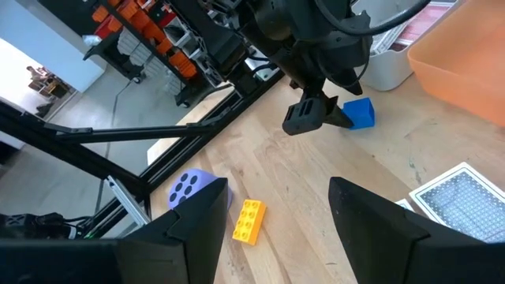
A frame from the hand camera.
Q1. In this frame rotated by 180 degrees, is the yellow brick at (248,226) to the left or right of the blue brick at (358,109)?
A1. right

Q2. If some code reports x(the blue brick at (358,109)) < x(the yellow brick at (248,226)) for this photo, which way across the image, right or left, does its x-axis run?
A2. left

